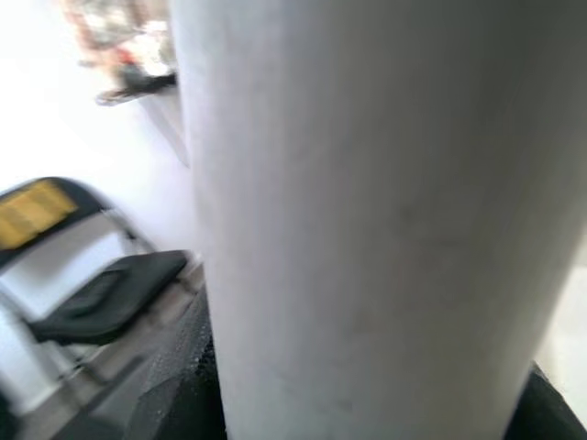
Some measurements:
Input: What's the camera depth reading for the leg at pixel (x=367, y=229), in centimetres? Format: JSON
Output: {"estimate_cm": 4.5}
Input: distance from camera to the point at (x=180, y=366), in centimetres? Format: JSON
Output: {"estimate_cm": 6.2}
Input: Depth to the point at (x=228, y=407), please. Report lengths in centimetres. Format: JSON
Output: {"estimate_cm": 6.2}
